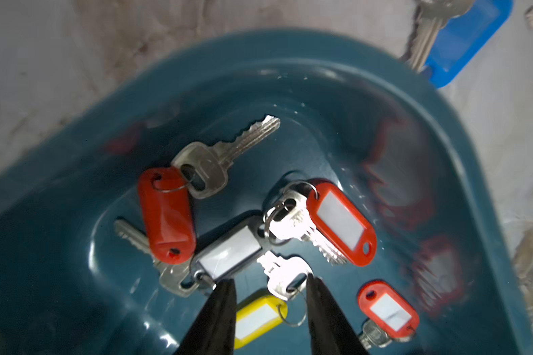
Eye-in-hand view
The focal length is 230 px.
**Question:** Which is closer to the gripper's fingertips, the white insert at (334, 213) or the blue tag?
**Answer:** white insert

**Question:** Which horizontal direction in the frame leads the silver key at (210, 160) to the white insert?
**Answer:** right

**Question:** To head to the blue tag, should the silver key move down or up in the image?
**Answer:** up

